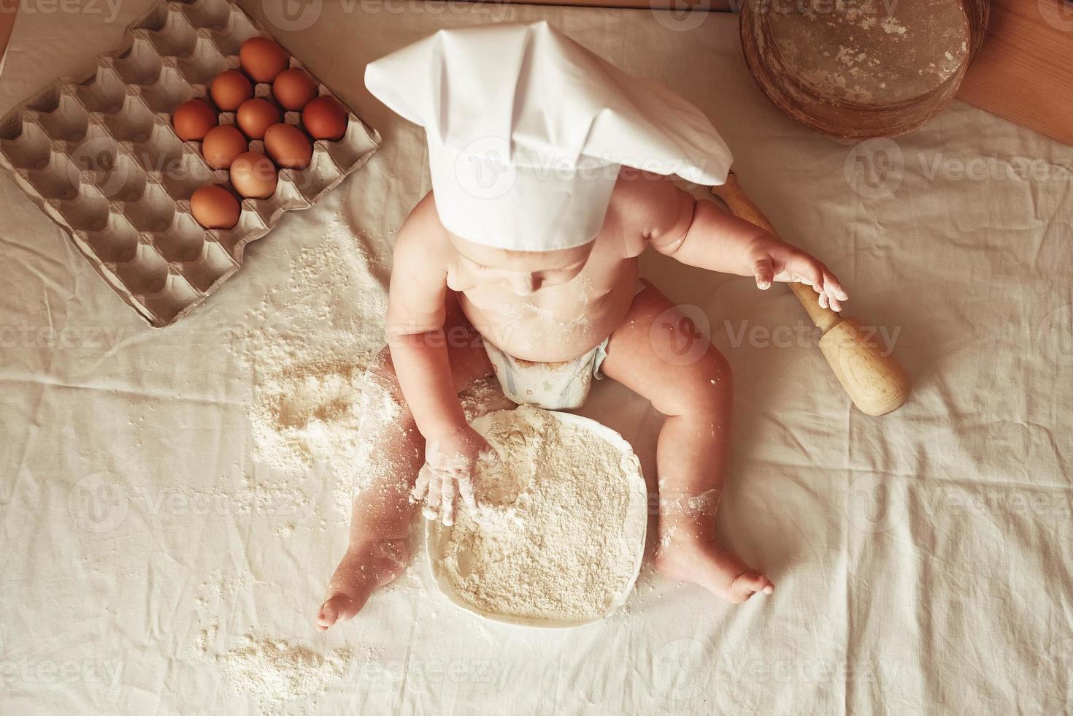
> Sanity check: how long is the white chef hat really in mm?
About 268 mm.
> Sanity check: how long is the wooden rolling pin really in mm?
About 296 mm.
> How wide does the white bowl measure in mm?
Probably around 227 mm.
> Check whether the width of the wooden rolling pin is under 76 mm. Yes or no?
yes
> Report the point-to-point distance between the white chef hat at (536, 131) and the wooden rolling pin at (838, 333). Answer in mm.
I get 487 mm.
